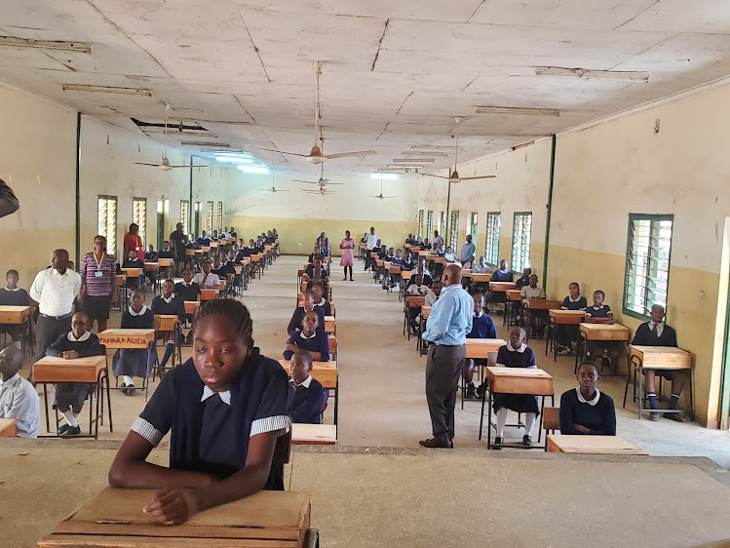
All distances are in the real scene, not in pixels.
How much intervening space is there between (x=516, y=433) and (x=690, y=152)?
3.60 metres

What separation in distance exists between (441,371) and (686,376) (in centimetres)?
319

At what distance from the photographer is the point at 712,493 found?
331 cm

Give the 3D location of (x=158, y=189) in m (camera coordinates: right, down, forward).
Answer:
(-5.22, -2.13, 16.45)

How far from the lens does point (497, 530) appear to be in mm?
2831

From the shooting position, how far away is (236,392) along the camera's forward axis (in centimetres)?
179

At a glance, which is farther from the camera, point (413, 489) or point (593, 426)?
point (593, 426)

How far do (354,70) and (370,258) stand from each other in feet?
46.9

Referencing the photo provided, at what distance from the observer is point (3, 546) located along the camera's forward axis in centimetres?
249

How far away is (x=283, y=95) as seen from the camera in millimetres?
8280

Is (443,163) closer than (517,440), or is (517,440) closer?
(517,440)

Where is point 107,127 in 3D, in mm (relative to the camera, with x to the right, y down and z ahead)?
(-4822, -2749, 12199)

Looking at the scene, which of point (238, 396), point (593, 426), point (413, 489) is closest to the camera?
point (238, 396)

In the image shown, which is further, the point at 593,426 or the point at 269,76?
the point at 269,76

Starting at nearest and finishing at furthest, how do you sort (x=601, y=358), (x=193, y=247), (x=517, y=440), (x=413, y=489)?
(x=413, y=489), (x=517, y=440), (x=601, y=358), (x=193, y=247)

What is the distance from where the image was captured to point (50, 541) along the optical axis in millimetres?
1479

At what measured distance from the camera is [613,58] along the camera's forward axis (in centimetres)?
578

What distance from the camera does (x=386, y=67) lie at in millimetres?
6488

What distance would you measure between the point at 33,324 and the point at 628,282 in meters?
7.74

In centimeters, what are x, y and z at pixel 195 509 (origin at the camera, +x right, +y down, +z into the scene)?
(-43, 59, 164)

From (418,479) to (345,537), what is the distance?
0.74m

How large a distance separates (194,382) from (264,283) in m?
15.6

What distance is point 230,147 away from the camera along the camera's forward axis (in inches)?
639
